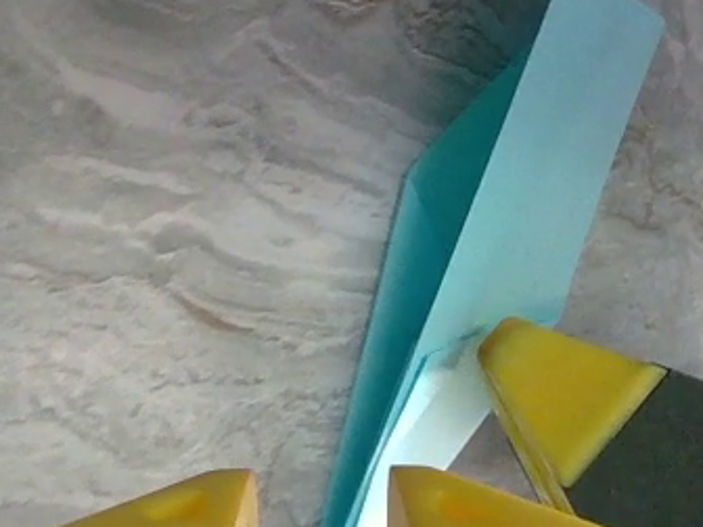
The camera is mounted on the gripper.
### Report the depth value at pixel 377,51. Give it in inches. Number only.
7.5

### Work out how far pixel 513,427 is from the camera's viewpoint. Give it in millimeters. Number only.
210

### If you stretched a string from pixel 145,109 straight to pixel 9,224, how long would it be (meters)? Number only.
0.033

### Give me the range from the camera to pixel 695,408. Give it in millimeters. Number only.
188

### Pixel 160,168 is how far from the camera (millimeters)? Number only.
161

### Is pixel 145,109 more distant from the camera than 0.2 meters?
nope

